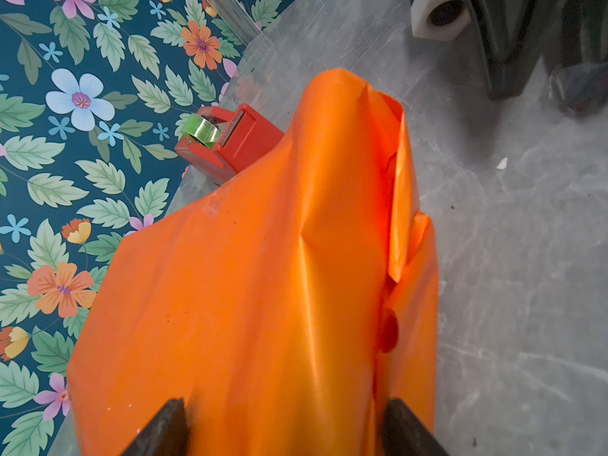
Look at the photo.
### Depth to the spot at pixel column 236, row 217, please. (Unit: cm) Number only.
13.4

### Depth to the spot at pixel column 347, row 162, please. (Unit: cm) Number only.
9.2

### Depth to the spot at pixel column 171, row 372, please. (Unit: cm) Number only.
11.1

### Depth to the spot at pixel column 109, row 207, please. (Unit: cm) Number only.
48.2

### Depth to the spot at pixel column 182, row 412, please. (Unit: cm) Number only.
8.6

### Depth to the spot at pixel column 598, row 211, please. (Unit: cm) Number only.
12.0

